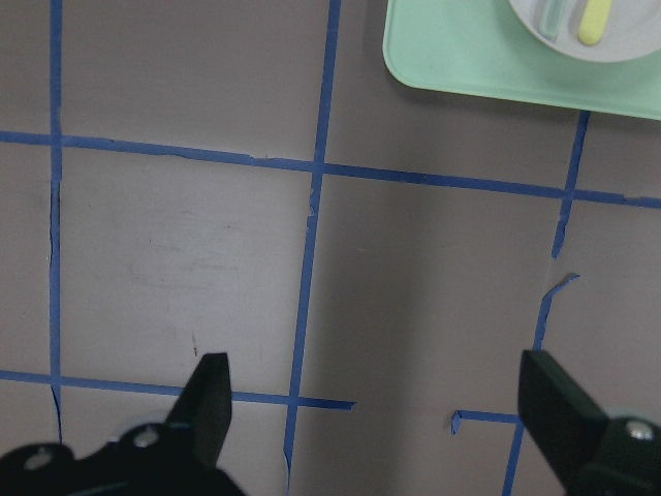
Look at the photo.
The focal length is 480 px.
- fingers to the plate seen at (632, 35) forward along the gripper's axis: 12.1 inches
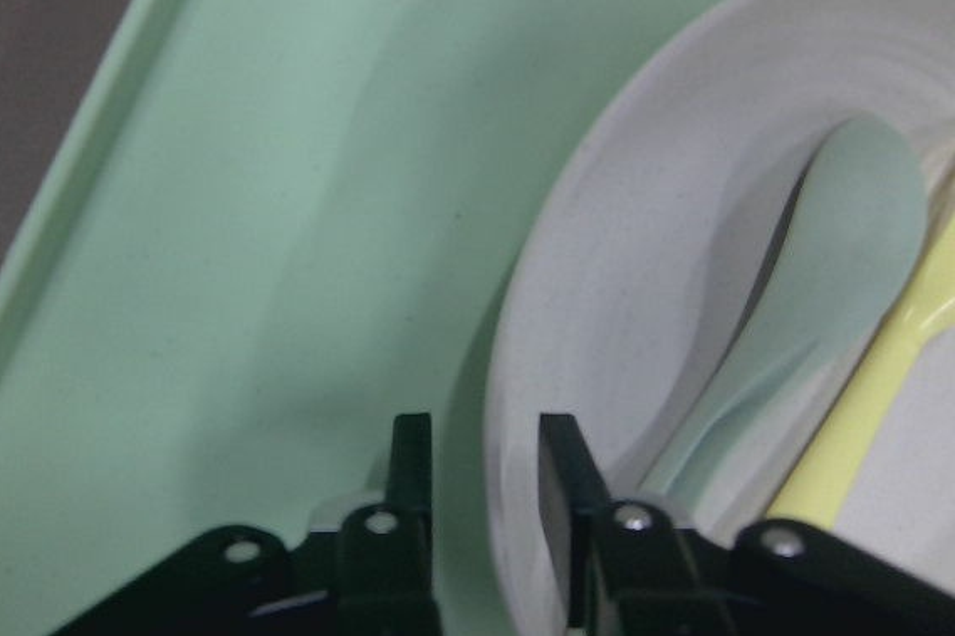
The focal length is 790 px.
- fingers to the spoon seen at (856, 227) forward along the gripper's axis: 0.9 inches
